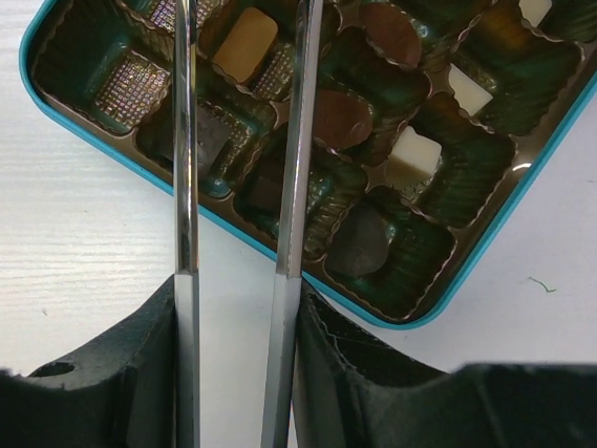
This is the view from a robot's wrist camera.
[request] For this image, determine the depth of the long metal tweezers at <185, 187>.
[1] 16.0 cm [2] 11.3 cm
[reply] 2
[request] Is the point at <149, 132> located more distant from the camera compared to the point at <418, 130>?
[1] No [2] Yes
[reply] 1
[request] How do the point at <362, 363> and the point at <590, 280> compare, which is closer to the camera?
[1] the point at <362, 363> [2] the point at <590, 280>
[reply] 1
[request] Less than 2 cm between the lens and the point at <460, 404>?
[1] Yes [2] No
[reply] 2
[request] Can you tell how far the point at <140, 58> is from the camera?
[1] 5.9 cm [2] 36.0 cm [3] 10.7 cm [4] 19.7 cm
[reply] 4
[request] Camera distance of the point at <118, 240>?
[1] 21.1 cm [2] 4.9 cm [3] 2.4 cm [4] 10.2 cm
[reply] 1
[request] Q: distance between the point at <140, 58> and the point at <460, 404>?
[1] 41.0 cm [2] 19.9 cm [3] 173.9 cm [4] 84.4 cm
[reply] 2
